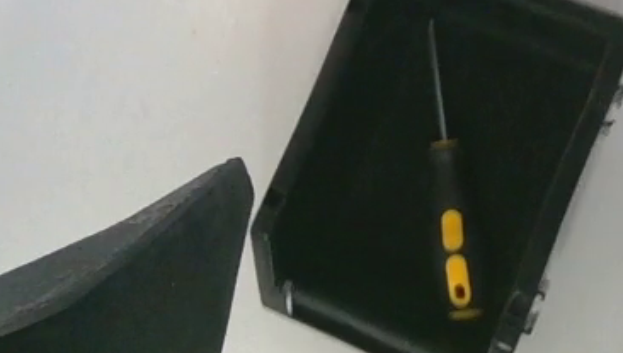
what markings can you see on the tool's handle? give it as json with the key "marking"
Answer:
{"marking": "two rounded yellow patches on black"}
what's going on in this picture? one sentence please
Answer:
a screwdriver with a black and yellow handle is lying in a black bin on a pale surface, with a dark gripper finger poking in from the left.
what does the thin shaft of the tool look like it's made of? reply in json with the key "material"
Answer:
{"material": "metal"}
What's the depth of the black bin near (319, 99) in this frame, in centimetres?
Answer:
30.4 cm
